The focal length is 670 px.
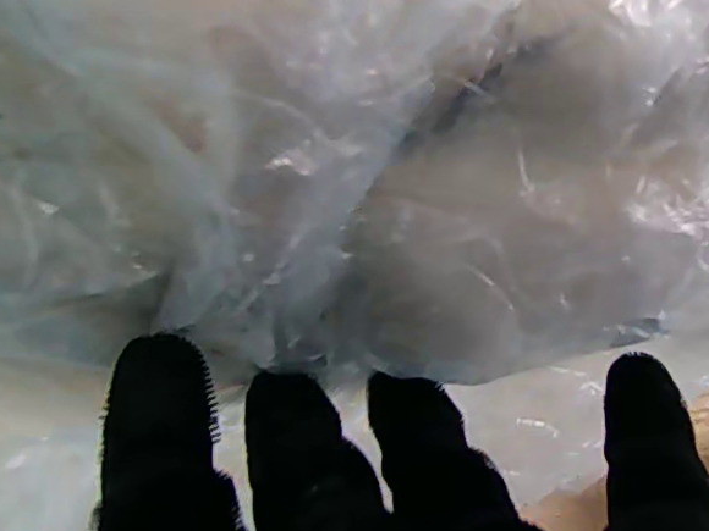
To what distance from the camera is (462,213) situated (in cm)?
10.7

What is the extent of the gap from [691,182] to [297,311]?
71 millimetres

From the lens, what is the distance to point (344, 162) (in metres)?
0.10

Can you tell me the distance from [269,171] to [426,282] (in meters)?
0.03

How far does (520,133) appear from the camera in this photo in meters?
0.10

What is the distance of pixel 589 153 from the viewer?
4.03 inches

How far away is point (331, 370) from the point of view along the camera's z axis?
0.13 meters

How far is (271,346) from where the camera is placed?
12.3cm

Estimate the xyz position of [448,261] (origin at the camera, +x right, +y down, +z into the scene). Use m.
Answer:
(0.016, -0.001, 0.111)

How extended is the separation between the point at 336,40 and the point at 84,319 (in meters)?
0.07

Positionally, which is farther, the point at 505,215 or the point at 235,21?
the point at 505,215

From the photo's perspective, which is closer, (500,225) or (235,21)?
(235,21)

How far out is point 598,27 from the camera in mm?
87

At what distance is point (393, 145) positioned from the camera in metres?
0.10

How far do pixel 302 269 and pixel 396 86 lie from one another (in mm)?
36

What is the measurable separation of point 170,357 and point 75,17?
0.176ft

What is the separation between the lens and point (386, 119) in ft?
0.32

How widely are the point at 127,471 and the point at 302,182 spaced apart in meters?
0.05

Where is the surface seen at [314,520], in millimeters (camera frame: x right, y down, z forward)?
(-4, 33, 92)

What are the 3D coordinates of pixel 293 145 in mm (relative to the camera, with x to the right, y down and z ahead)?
(-8, -17, 98)
